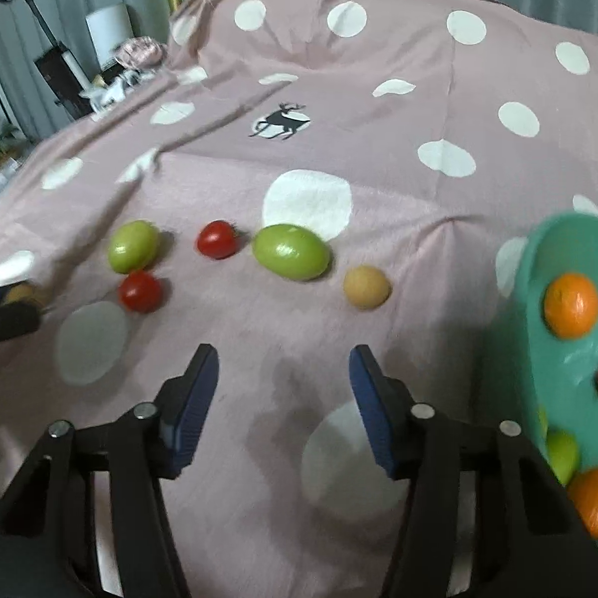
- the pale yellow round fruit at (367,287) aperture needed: 2.7cm.
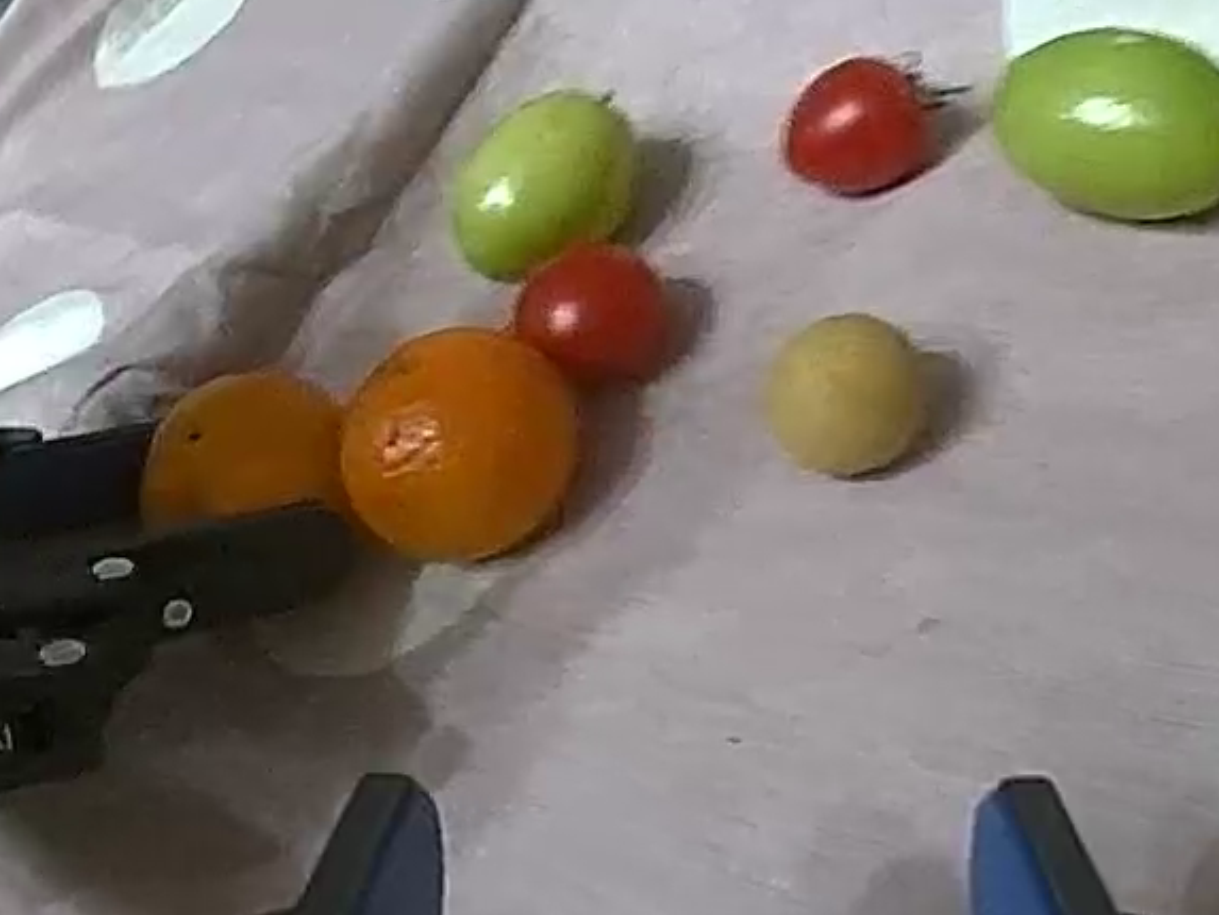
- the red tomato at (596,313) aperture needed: 3.0cm.
